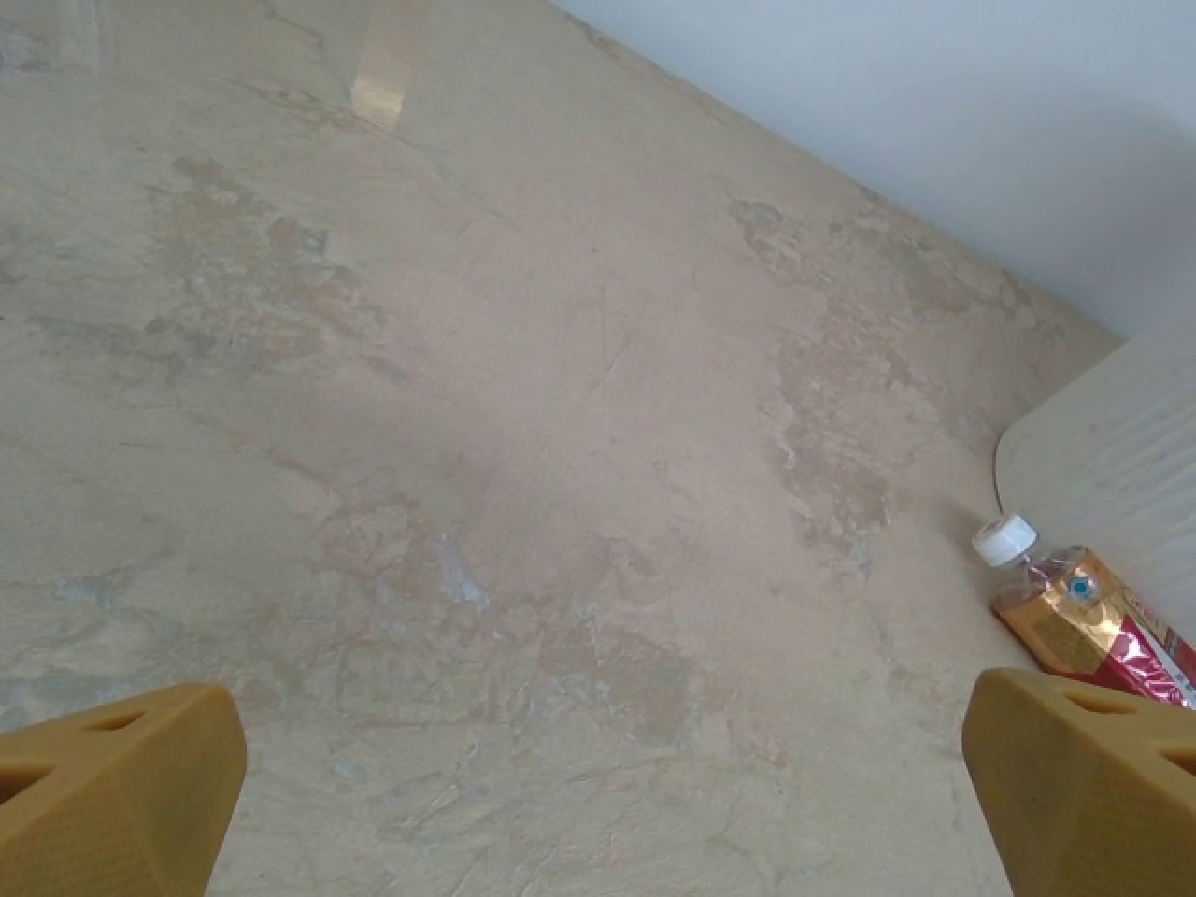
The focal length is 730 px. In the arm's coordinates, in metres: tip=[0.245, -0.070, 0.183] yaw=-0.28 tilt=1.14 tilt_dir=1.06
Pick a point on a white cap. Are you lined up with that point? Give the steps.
White cap: at (1006, 537)
Where the gripper would land, going straight down: (337, 853)
Gap right in the picture ≈ 0.321 m
Gap up in the picture ≈ 0.169 m
Picture right, in the arm's axes = (cos(yaw), sin(yaw)) = (cos(-0.28), sin(-0.28)) = (0.961, -0.276)
Picture up, in the arm's axes = (-sin(yaw), cos(yaw)) = (0.276, 0.961)
Move = gap right × picture right + gap up × picture up = 0.321 × (0.961, -0.276) + 0.169 × (0.276, 0.961) = (0.355, 0.074) m
Target = tip + move = (0.245, -0.070) + (0.355, 0.074) = (0.600, 0.004) m
Length of the move = √(0.355² + 0.074²) = 0.363 m
Lined up (within 0.02 m)? 0.363 ≥ 0.02, so no
